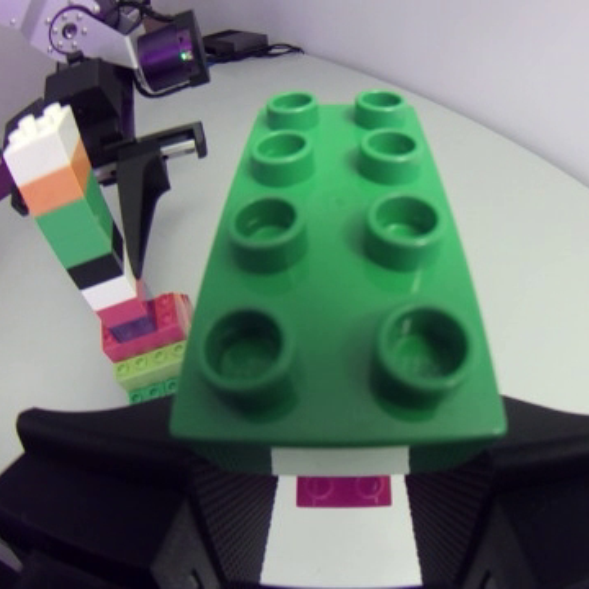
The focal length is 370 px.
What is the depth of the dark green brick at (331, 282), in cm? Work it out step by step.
Actual size ≈ 4.7 cm
Edge pixels: (201, 284), (471, 281)
Size in the image = √((471 - 201)² + (284 - 281)²) = 270 px
Distance = focal length × actual size / size in the image = 370 × 4.7 / 270 = 6.4 cm
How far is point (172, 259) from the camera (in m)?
0.38
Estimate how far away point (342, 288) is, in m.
0.06
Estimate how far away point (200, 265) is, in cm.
37.2
